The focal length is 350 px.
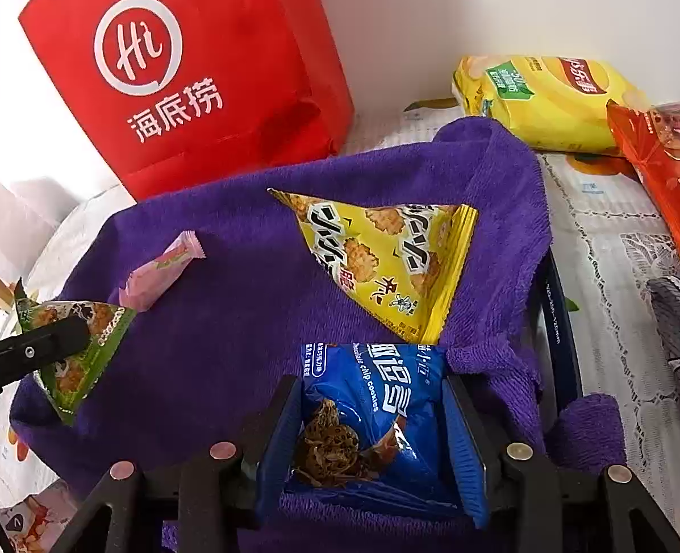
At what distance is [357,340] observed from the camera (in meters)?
0.16

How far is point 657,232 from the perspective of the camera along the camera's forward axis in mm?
143

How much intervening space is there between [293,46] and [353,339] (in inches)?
7.35

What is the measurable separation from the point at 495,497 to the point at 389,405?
0.162ft

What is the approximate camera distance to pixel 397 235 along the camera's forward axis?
0.14 m

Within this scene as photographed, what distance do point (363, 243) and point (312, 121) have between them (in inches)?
5.87

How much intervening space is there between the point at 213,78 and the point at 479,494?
26.8cm

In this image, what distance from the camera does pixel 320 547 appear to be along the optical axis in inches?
3.65

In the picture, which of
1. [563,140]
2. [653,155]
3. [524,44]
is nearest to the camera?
[653,155]

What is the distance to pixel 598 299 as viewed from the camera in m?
0.14

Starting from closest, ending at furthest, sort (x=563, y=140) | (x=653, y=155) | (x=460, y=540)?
(x=460, y=540) < (x=653, y=155) < (x=563, y=140)

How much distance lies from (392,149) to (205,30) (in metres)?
0.15

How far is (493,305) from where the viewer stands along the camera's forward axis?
119 millimetres

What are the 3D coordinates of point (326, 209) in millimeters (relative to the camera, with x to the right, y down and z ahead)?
(-5, -26, 133)

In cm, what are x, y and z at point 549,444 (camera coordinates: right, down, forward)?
(6.1, 4.9, 8.1)

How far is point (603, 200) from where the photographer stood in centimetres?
17.3

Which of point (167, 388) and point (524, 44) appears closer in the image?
point (167, 388)

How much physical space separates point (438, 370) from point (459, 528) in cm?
5.7

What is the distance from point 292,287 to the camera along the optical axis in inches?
7.45

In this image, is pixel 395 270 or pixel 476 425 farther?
pixel 395 270

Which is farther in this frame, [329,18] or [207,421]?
[329,18]

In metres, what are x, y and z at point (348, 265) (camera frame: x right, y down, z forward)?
(0.004, -0.005, 0.146)

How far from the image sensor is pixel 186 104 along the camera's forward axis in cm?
22.6
